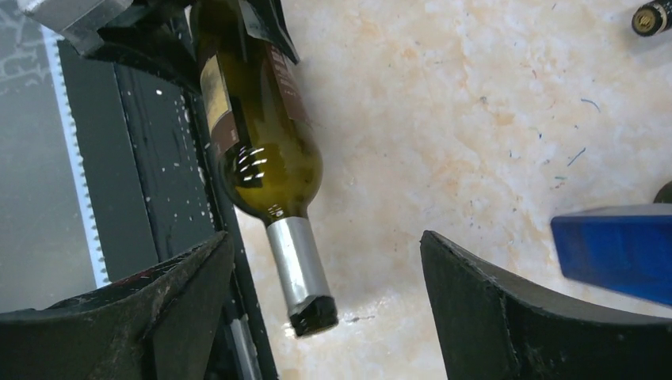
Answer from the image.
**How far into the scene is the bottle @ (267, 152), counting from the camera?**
~21.7 centimeters

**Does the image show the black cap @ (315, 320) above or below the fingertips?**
Below

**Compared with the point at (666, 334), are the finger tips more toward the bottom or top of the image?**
Top

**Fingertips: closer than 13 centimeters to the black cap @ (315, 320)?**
Yes

